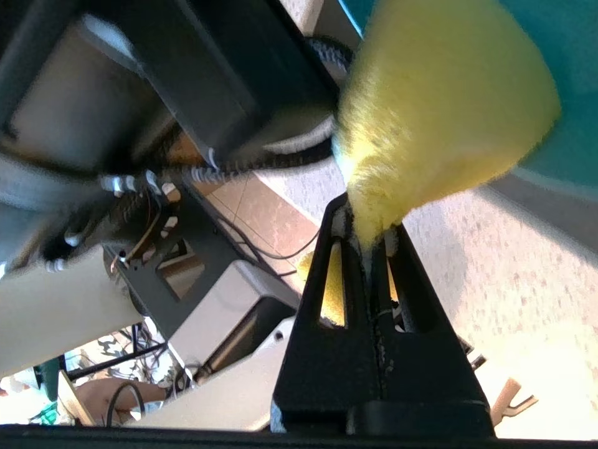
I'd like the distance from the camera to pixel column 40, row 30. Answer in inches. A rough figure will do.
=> Looking through the camera, pixel column 40, row 30 is about 3 in away.
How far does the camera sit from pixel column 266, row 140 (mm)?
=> From the viewpoint of this photo, pixel column 266, row 140 is 97 mm away.
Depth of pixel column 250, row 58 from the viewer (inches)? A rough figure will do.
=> Pixel column 250, row 58 has a depth from the camera of 4 in.
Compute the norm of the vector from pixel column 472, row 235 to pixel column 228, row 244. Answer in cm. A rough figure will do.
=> Going straight from pixel column 472, row 235 to pixel column 228, row 244 covers 29 cm.
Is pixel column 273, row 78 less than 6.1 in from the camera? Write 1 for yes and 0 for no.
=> 1
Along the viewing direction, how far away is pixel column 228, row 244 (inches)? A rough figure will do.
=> Pixel column 228, row 244 lies at roughly 19 in from the camera.
